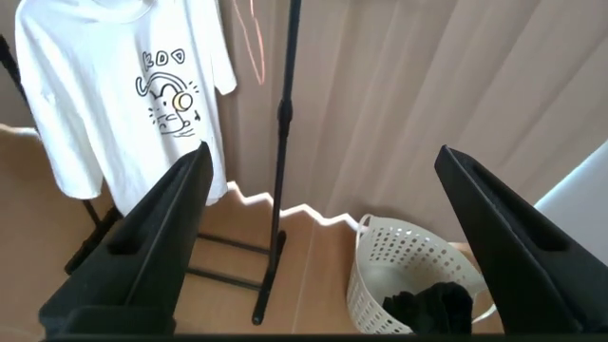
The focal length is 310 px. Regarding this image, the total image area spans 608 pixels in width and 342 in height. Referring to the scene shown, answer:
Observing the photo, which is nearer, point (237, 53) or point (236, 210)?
point (237, 53)

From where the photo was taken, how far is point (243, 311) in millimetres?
1101

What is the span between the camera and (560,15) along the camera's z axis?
0.772 metres

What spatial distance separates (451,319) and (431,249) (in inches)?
13.26

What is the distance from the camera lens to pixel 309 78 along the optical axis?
99.7 cm

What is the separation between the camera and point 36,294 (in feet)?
3.432

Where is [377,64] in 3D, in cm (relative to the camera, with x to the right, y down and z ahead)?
(22.6, -32.8, 92.9)

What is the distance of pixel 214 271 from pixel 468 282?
3.179ft

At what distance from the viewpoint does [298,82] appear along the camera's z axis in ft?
3.340

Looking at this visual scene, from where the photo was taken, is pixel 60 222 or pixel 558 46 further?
pixel 60 222

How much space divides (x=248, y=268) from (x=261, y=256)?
75 millimetres

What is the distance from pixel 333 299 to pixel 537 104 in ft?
3.136

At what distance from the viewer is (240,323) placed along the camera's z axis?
1070 mm

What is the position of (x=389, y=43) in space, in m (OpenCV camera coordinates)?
(0.249, -0.370, 0.875)

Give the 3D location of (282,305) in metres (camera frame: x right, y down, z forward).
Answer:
(-0.076, 0.496, 1.135)

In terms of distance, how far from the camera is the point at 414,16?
81.4cm

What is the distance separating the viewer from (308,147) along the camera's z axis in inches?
48.02

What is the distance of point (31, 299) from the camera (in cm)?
103.5

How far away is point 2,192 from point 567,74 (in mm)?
2099

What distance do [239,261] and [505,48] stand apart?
115.3cm
